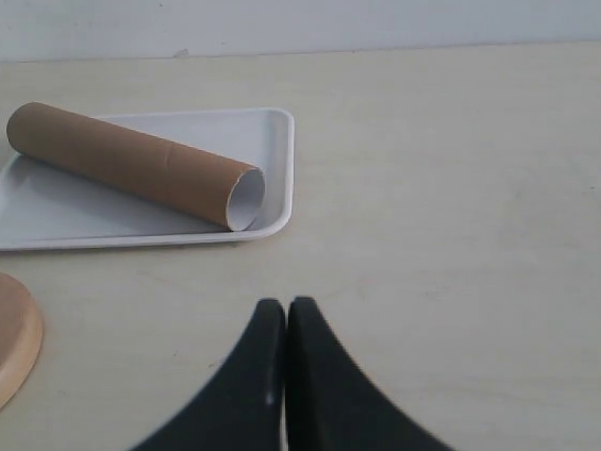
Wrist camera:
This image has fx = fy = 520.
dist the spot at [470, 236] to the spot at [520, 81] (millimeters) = 264
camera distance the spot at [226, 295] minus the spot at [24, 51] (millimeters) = -348
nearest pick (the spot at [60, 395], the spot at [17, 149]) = spot at [60, 395]
